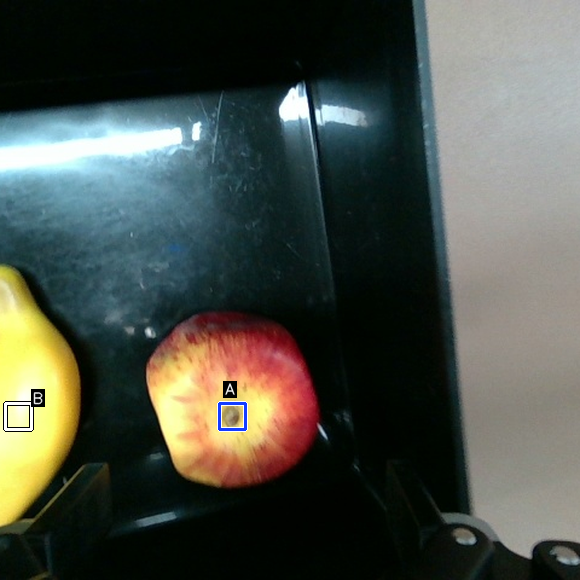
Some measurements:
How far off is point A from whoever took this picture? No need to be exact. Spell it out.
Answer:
eighteen centimetres
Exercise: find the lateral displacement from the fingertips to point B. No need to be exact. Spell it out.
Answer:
nine centimetres to the left
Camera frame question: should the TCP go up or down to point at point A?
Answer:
up
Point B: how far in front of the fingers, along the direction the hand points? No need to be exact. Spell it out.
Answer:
two centimetres
